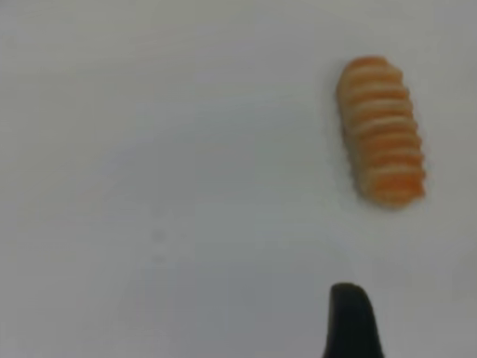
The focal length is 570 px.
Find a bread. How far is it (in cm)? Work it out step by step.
Location: (380, 131)
Edges: (344, 141), (417, 123)
Span in pixels = sqrt((417 - 344)^2 + (141 - 123)^2) = 75 px
Real span ≈ 6.5 cm
Distance from the camera = focal length * real span / span in pixels = 570 * 6.5 / 75 = 49.4 cm
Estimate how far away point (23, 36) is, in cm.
59.3
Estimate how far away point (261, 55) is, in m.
0.576
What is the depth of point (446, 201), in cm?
51.4
